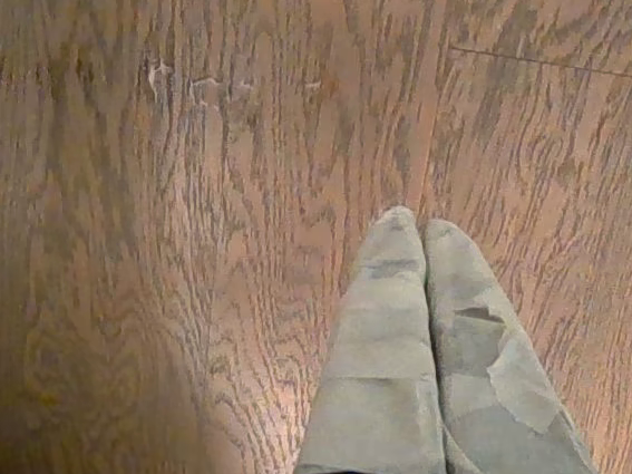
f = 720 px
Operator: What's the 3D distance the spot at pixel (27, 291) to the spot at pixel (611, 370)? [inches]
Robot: 17.3 inches.
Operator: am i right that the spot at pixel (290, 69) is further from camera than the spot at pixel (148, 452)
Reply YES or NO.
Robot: NO.
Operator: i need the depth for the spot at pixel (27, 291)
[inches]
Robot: 20.8 inches.
